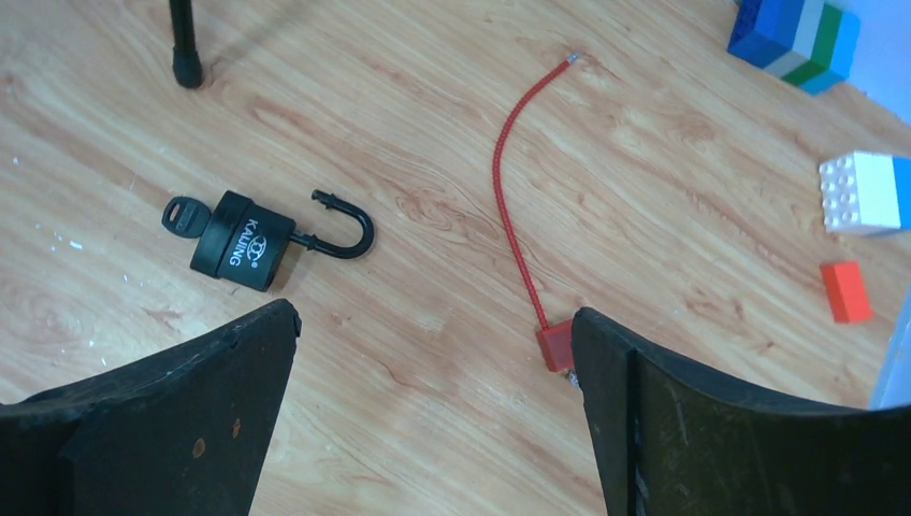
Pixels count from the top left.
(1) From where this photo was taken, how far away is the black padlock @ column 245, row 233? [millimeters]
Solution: about 296 millimeters
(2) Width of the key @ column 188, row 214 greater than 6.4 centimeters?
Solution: no
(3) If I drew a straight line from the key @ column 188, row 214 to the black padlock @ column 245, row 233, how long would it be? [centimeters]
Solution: about 4.1 centimeters
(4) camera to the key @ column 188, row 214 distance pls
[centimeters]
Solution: about 30.0 centimeters
